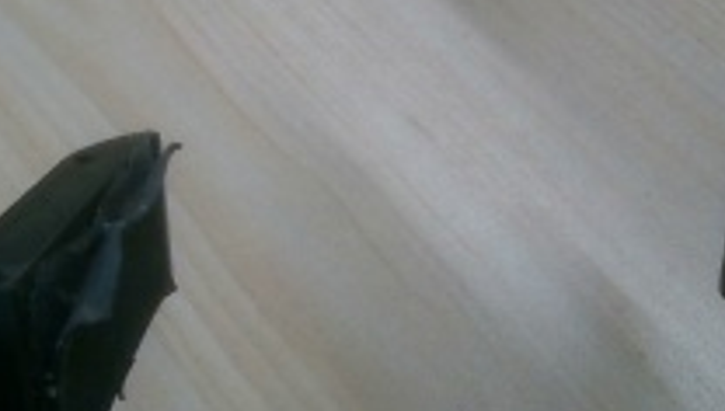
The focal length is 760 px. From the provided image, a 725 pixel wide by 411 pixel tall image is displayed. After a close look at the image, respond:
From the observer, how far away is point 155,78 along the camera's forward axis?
0.146 m

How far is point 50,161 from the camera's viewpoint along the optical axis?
142 mm

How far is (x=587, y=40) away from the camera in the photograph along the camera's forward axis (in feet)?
0.469

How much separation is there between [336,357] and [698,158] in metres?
0.073

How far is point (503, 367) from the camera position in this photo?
12.5cm

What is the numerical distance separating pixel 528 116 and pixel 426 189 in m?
0.024

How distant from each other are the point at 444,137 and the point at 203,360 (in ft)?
0.186

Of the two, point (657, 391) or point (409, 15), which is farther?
point (409, 15)

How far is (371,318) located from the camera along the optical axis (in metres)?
0.129

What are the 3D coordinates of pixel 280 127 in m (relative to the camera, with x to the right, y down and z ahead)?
(-0.015, -0.015, 0.141)

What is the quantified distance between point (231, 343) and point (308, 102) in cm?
4.5

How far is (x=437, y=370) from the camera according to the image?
126 mm

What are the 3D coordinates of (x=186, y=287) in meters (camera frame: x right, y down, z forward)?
(-0.030, 0.014, 0.133)

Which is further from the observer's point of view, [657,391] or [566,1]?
[566,1]

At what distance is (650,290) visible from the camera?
127 millimetres

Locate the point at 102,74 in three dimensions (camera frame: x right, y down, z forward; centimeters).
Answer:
(-5.1, -2.6, 14.7)

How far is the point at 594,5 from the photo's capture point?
14.5 cm

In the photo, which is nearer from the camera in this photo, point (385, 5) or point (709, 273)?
point (709, 273)

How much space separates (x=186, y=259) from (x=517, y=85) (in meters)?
0.068

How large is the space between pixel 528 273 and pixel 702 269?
2.9cm

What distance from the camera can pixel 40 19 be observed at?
15.2cm
